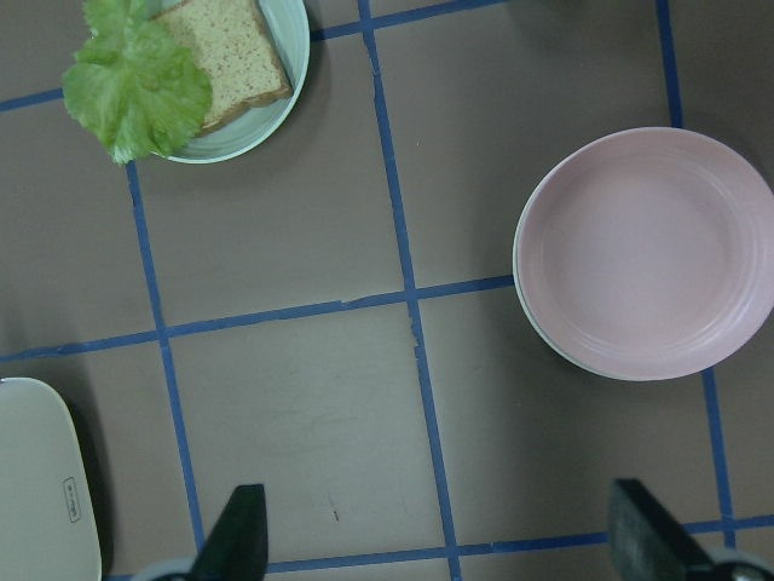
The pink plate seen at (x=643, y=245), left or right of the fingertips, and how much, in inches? Should be 7.9 in right.
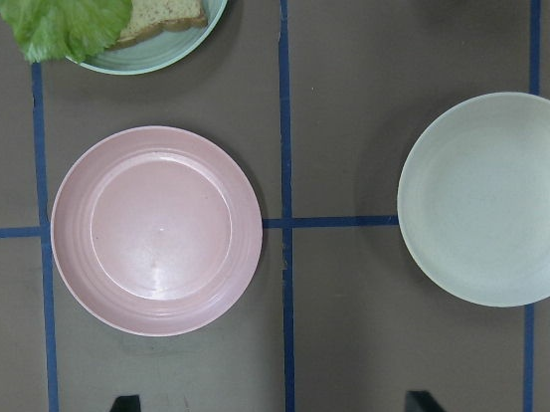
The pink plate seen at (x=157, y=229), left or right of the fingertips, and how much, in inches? Should be 3.6 in left.
